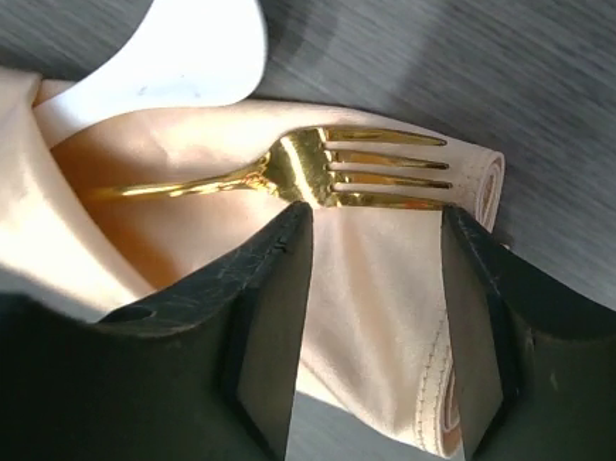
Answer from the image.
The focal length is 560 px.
Operator: If this photo is mirrored horizontally, which side of the gold fork near (x=292, y=170) will the white spoon near (x=194, y=53) be on, left or right?
Options: left | right
Robot: right
Operator: If a divider is placed between the gold fork near (x=292, y=170) and the white spoon near (x=194, y=53), on which side of it in the image does the white spoon near (x=194, y=53) end up, left or right?
Options: left | right
Robot: left
Operator: If the photo were rotated 90 degrees clockwise, which would be further left: the white spoon near (x=194, y=53) or the gold fork near (x=292, y=170)?
Options: the gold fork | the white spoon
Robot: the gold fork
Operator: Which of the gold fork near (x=292, y=170) or the white spoon near (x=194, y=53) would a wiper moving upward from the image's bottom border reach sooner?
Options: the gold fork | the white spoon
Robot: the gold fork
